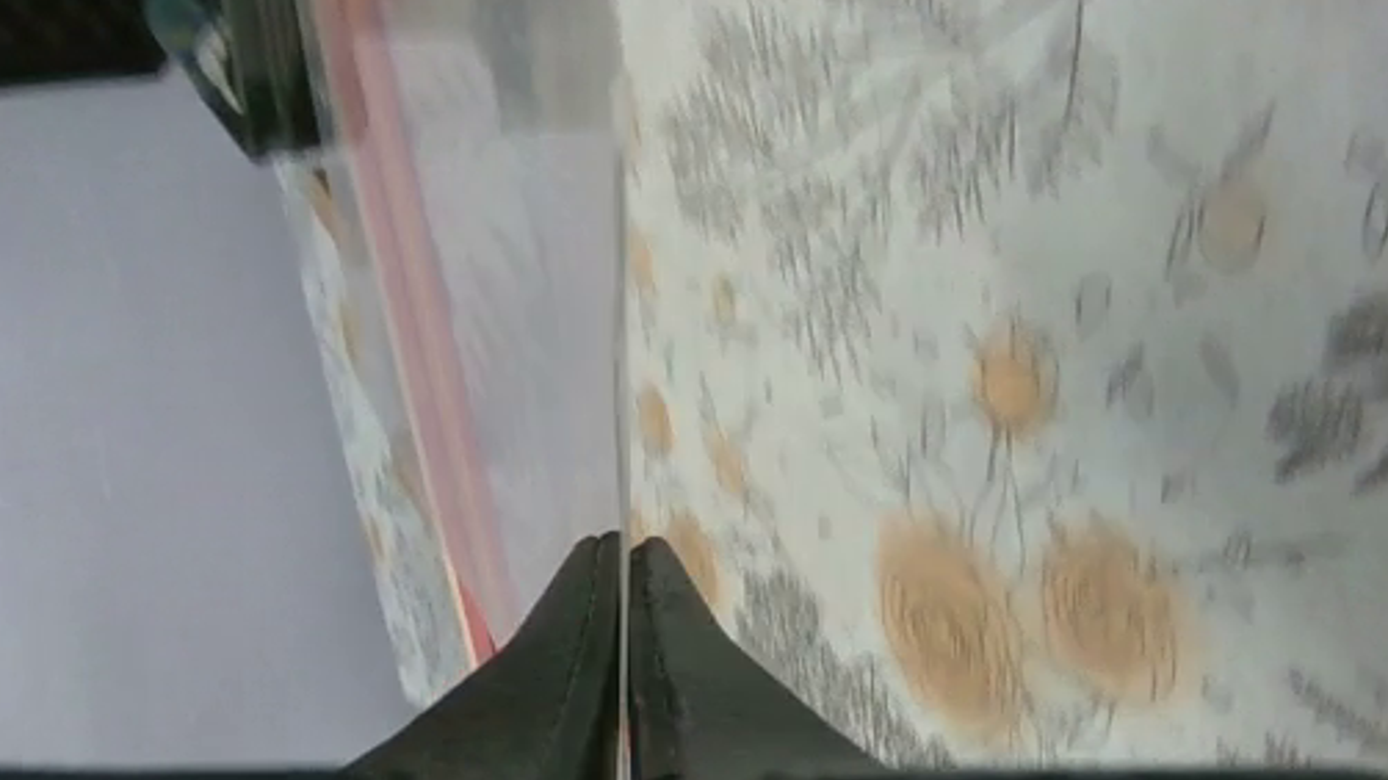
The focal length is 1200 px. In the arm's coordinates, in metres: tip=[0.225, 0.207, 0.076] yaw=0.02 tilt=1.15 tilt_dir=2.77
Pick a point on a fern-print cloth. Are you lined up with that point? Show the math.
Fern-print cloth: at (1096, 479)
Going straight down, the gripper lands at: (1077, 429)
Gap right in the image ≈ 0.005 m
Gap up in the image ≈ -0.006 m
Image right, in the arm's axes = (cos(yaw), sin(yaw)) = (cos(0.02), sin(0.02)) = (1.000, 0.020)
Image up, in the arm's axes = (-sin(yaw), cos(yaw)) = (-0.020, 1.000)
Move = gap right × image right + gap up × image up = 0.005 × (1.000, 0.020) + (-0.006) × (-0.020, 1.000) = (0.005, -0.006) m
New position = tip + move = (0.225, 0.207) + (0.005, -0.006) = (0.230, 0.201) m
Length of the move = √(0.005² + (-0.006)²) = 0.008 m
Lined up (within 0.02 m)? 0.008 < 0.02, so yes
